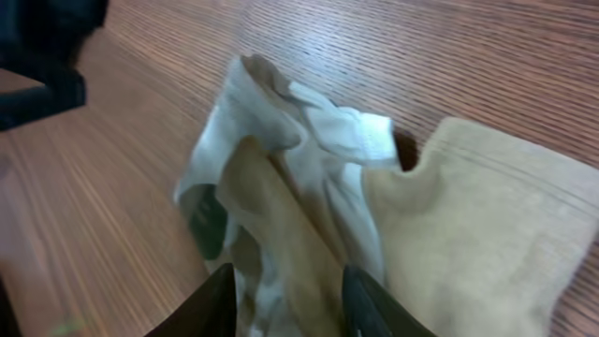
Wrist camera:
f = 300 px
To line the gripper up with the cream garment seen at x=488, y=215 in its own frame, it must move 0.9 centimeters up.
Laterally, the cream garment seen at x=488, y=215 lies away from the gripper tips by 7.1 centimeters right.
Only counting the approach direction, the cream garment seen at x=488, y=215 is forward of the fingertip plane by 2.3 centimeters.
